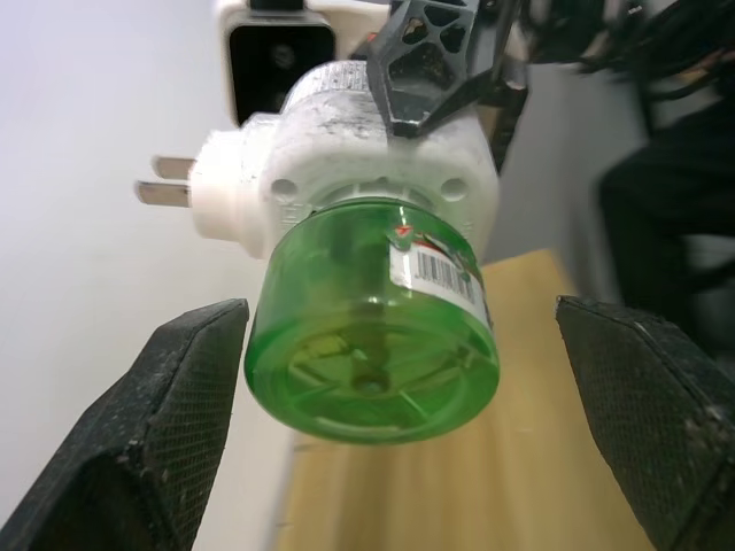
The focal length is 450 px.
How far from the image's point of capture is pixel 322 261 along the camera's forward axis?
0.087 meters

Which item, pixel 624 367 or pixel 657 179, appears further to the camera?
pixel 657 179

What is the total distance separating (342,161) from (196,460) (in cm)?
6.3

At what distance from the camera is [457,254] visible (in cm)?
9.0

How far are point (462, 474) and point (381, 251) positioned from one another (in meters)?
0.316

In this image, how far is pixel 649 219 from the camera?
2.979 ft

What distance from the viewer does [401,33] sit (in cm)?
10.7

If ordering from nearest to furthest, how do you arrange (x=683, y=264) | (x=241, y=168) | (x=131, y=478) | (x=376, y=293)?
(x=131, y=478) → (x=376, y=293) → (x=241, y=168) → (x=683, y=264)

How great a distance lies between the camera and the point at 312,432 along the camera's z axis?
9.9cm

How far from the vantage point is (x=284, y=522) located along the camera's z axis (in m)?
0.358

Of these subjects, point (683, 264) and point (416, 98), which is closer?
point (416, 98)

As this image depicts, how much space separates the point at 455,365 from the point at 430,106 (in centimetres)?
5.5

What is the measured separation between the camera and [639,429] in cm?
7.0

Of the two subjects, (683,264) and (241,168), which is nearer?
(241,168)

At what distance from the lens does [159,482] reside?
60 mm

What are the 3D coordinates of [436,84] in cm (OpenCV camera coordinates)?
(1.5, -4.3, 10.2)

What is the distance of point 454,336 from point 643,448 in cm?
3.4

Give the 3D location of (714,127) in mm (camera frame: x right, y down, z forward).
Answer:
(627, -265, 812)

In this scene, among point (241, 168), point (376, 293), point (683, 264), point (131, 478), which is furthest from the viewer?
point (683, 264)

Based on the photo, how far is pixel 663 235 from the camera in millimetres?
895

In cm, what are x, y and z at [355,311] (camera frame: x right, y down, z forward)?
(-0.2, 0.6, 7.8)

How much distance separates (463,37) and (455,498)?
1.054 feet

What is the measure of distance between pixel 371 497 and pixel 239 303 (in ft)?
1.030
